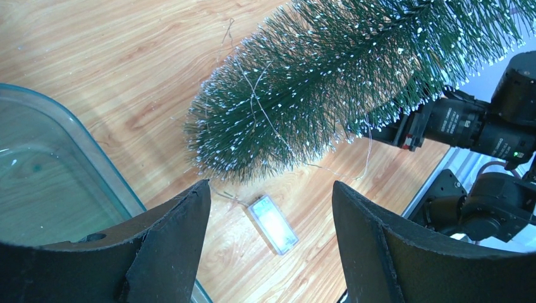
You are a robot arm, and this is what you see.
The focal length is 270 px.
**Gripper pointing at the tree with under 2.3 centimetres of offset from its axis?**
no

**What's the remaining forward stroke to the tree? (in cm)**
roughly 6 centimetres

